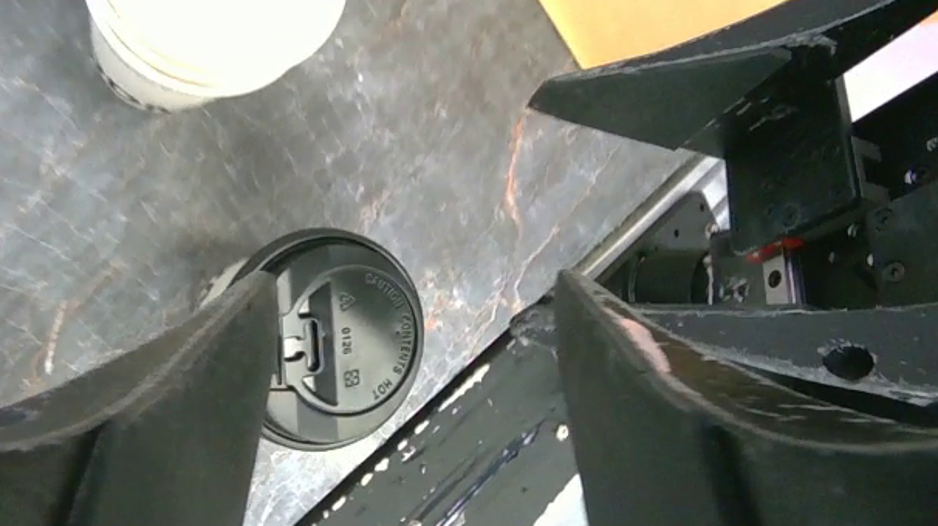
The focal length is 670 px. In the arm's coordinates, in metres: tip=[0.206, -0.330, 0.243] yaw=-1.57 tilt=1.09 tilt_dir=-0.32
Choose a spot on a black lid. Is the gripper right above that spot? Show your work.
Black lid: pixel (350, 307)
Where the gripper would land: (187, 286)
Offset right in the image: about 0.039 m
Offset up in the image: about -0.009 m
Image right, in the arm's axes = (cos(yaw), sin(yaw)) = (cos(-1.57), sin(-1.57)) = (0.001, -1.000)
Image up, in the arm's axes = (-sin(yaw), cos(yaw)) = (1.000, 0.001)
Move = offset right * image right + offset up * image up = 0.039 * (0.001, -1.000) + (-0.009) * (1.000, 0.001) = (-0.009, -0.039) m
Target = tip + move = (0.206, -0.330) + (-0.009, -0.039) = (0.197, -0.369) m
Length of the move = sqrt((-0.009)^2 + (-0.039)^2) = 0.040 m
Lined up (within 0.02 m)? 0.040 >= 0.02, so no
